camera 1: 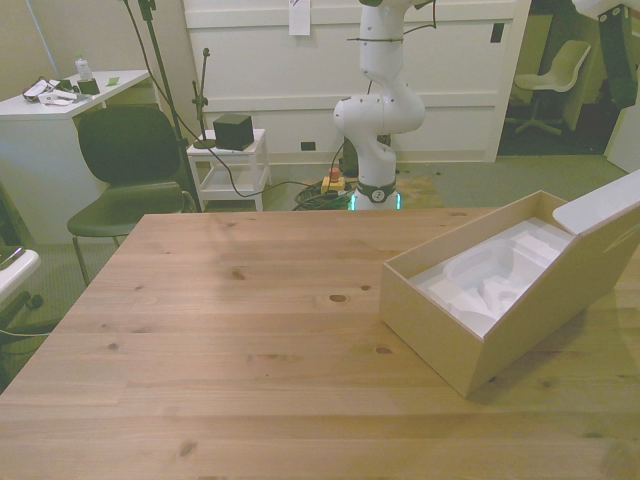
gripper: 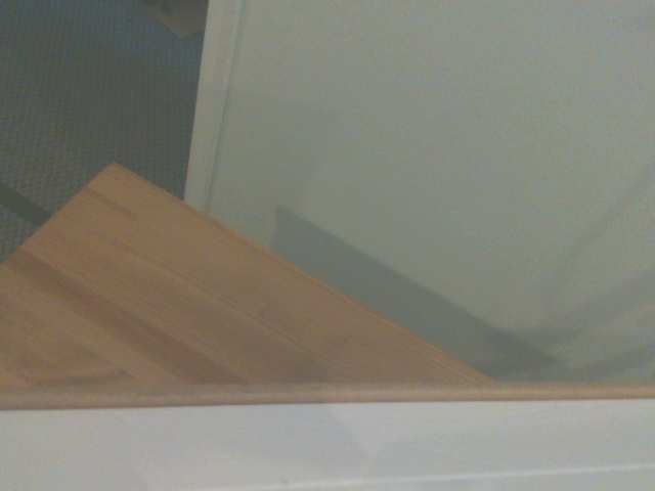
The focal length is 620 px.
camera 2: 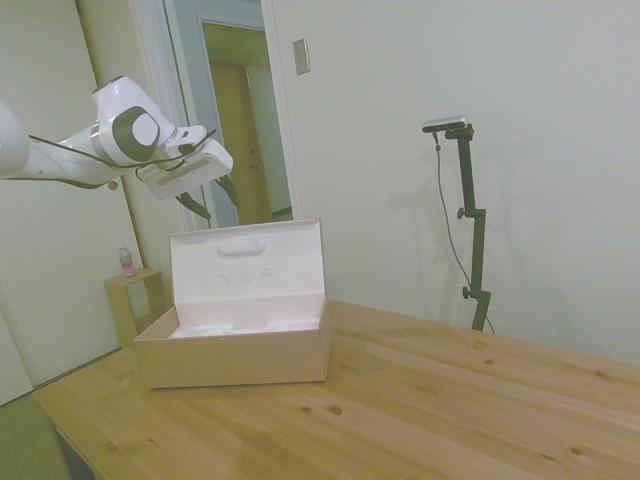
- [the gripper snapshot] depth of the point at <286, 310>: 0.590 metres.
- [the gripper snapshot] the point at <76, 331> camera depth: 0.523 metres.
